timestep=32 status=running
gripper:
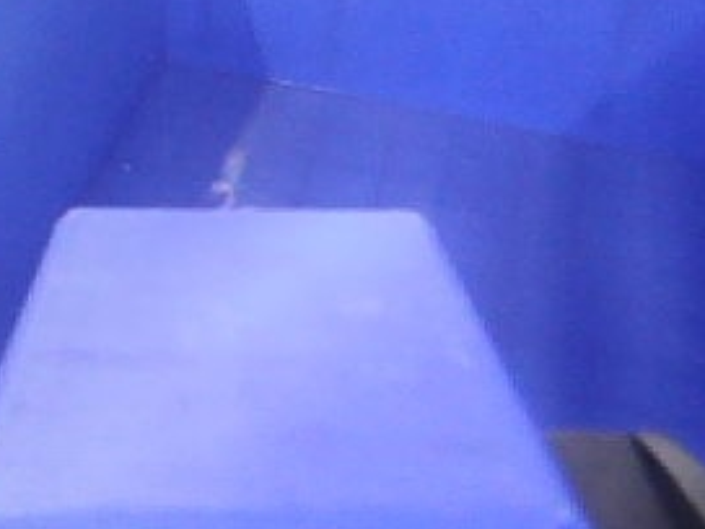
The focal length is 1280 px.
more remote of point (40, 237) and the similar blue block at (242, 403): Point (40, 237)
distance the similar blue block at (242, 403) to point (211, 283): 21 mm
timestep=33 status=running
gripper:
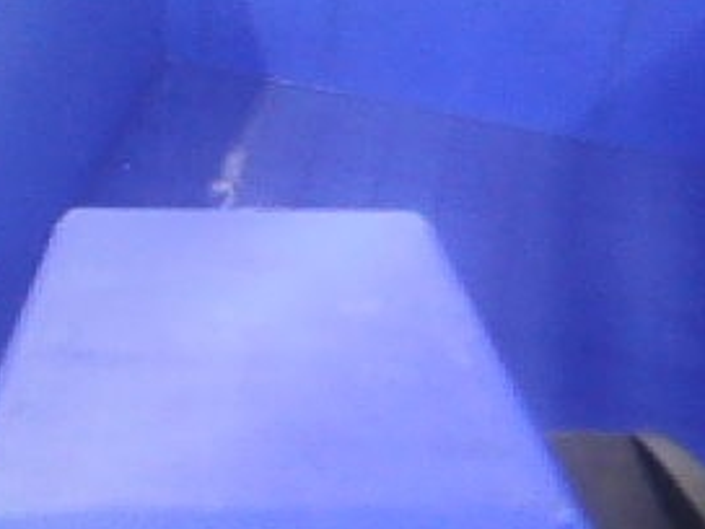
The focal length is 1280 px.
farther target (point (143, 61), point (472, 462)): Point (143, 61)
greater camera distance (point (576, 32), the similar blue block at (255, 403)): Point (576, 32)
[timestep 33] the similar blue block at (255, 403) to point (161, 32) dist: 544 mm
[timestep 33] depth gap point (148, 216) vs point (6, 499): 46 mm
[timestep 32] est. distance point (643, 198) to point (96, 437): 536 mm
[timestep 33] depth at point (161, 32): 612 mm
